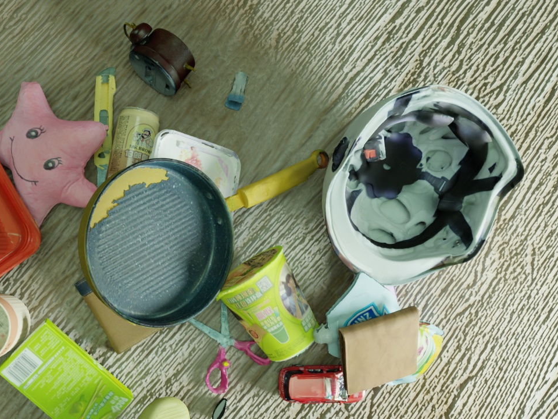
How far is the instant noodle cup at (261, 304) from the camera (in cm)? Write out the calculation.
Edge pixels: (244, 262), (292, 358)
True span across the line of sight ≈ 14.2 cm
Apparent span = √((292 - 244)² + (358 - 262)²) = 107 px
Focal length ≈ 530 px
Depth = focal length · true span / apparent span = 530 · 14.2 / 107 = 70.3 cm
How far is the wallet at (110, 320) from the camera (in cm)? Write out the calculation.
Edge pixels: (75, 283), (154, 334)
True span across the line of sight ≈ 12.7 cm
Apparent span = √((154 - 75)² + (334 - 283)²) = 94 px
Depth = focal length · true span / apparent span = 530 · 12.7 / 94 = 71.6 cm
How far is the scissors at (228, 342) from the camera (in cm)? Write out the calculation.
Edge pixels: (188, 321), (228, 383)
True span across the line of sight ≈ 10.1 cm
Apparent span = √((228 - 188)² + (383 - 321)²) = 74 px
Depth = focal length · true span / apparent span = 530 · 10.1 / 74 = 72.3 cm
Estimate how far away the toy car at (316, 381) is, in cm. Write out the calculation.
Edge pixels: (278, 391), (364, 391)
True span across the line of sight ≈ 11.7 cm
Apparent span = 364 - 278 = 86 px
Depth = focal length · true span / apparent span = 530 · 11.7 / 86 = 72.1 cm
